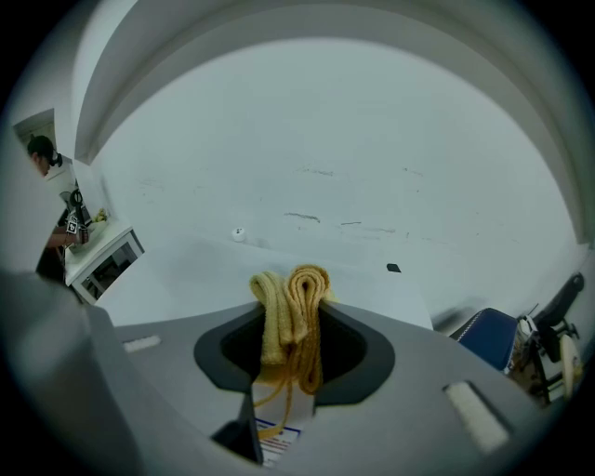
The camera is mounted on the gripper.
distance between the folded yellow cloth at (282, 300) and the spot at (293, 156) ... 24.2 cm.
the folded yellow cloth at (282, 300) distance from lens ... 8.9 cm.
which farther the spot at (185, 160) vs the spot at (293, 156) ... The spot at (185, 160).
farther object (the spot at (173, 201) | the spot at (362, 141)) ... The spot at (173, 201).
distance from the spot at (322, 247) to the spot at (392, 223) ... 16.7 cm.
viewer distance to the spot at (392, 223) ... 26.0 cm.
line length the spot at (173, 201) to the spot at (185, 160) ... 17.2 cm.
